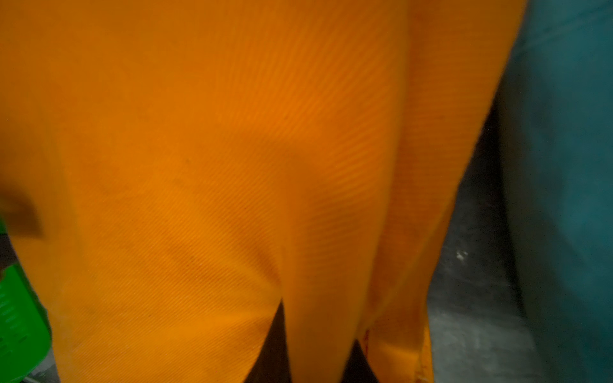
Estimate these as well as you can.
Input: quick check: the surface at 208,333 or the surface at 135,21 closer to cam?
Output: Between the surface at 208,333 and the surface at 135,21, the lens is nearest to the surface at 135,21.
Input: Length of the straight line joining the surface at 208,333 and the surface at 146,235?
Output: Going straight from the surface at 208,333 to the surface at 146,235 covers 47 mm.
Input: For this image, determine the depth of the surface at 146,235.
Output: Along the camera's viewing axis, the surface at 146,235 is 87 mm out.
